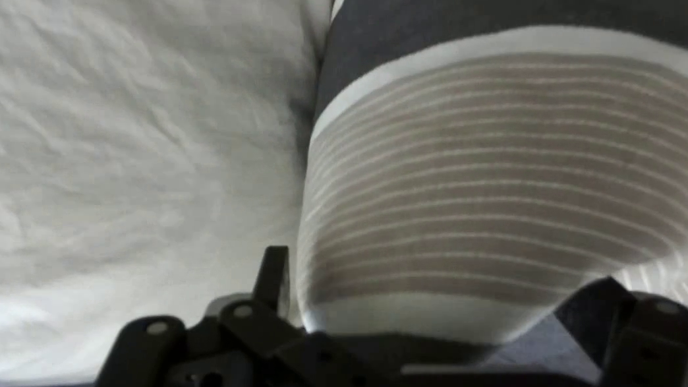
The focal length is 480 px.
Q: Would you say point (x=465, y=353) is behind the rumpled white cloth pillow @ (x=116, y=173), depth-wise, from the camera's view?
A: no
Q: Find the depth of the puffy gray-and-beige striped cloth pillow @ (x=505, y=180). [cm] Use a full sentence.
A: The puffy gray-and-beige striped cloth pillow @ (x=505, y=180) appears at a camera distance of 13.1 cm.
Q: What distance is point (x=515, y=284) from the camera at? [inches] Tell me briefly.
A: Point (x=515, y=284) has a depth from the camera of 4.8 in.
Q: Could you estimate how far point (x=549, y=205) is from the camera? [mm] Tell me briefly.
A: The camera sees point (x=549, y=205) at a depth of 126 mm.
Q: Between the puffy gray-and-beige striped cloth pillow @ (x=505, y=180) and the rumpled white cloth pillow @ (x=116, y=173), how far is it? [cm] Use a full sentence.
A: The real-world distance between the rumpled white cloth pillow @ (x=116, y=173) and the puffy gray-and-beige striped cloth pillow @ (x=505, y=180) is approximately 14.7 cm.
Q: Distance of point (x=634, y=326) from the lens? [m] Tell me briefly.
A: The camera is separated from point (x=634, y=326) by 0.105 m.
